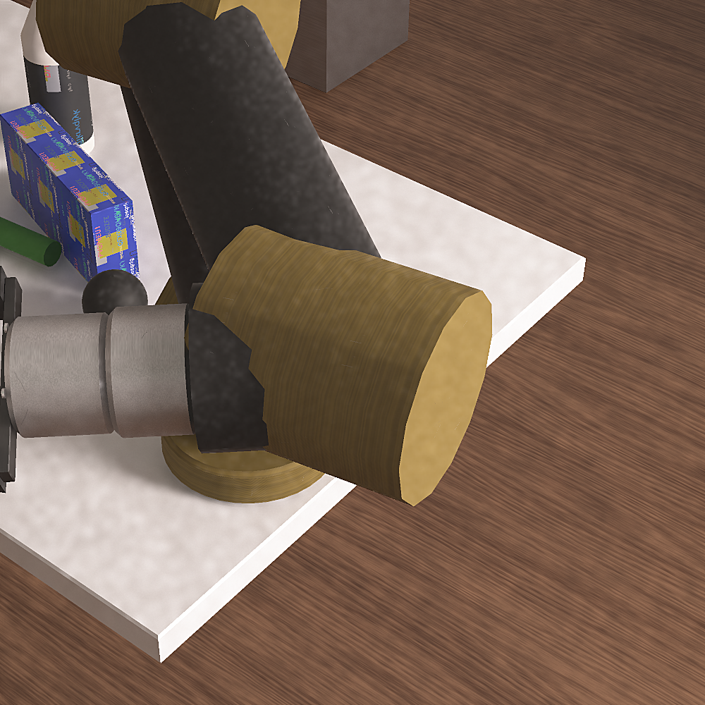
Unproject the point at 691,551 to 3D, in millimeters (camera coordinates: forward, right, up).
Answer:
(2186, 478, -281)

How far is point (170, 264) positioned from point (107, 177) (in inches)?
12.55

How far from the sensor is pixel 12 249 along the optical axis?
4.683ft

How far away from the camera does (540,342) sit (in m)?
2.527

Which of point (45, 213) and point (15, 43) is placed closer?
point (45, 213)

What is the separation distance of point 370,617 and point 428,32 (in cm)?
160.0

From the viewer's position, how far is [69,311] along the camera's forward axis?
137.5 cm

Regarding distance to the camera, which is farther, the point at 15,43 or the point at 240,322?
the point at 15,43

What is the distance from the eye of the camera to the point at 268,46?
2.867ft

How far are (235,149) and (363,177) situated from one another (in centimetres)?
75.0

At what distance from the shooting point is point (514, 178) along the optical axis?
288.4cm

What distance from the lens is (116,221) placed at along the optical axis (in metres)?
1.351

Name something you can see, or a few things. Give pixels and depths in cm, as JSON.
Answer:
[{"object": "box", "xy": [68, 194], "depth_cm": 136.1}]

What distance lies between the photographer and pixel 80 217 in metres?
1.356

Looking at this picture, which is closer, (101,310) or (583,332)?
(101,310)

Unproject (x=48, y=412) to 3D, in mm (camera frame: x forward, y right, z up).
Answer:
(739, -145, -28)

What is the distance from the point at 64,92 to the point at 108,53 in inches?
24.63

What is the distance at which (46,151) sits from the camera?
1.402 meters
